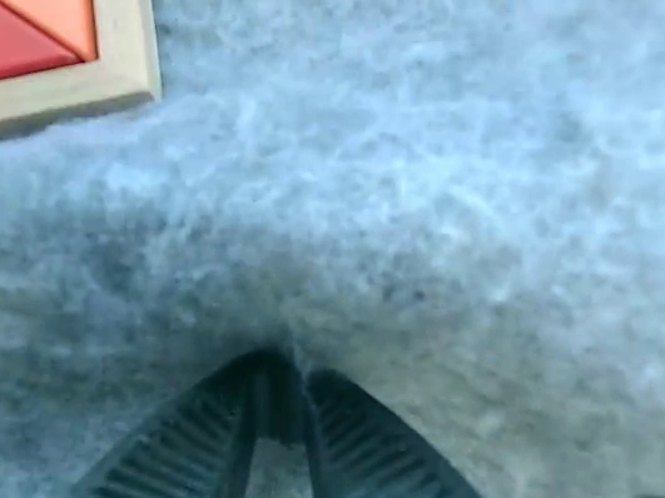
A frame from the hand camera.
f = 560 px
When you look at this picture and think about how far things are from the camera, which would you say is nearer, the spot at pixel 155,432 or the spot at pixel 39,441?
the spot at pixel 155,432
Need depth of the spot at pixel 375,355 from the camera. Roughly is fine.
approx. 13 centimetres
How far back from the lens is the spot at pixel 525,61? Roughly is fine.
approx. 13 centimetres
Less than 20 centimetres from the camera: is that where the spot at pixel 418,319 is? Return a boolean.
true
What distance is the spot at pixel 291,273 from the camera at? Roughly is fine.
approx. 13 centimetres
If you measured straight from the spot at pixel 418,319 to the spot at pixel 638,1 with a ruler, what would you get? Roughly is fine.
approx. 9 centimetres
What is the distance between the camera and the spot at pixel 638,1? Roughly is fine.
approx. 13 centimetres
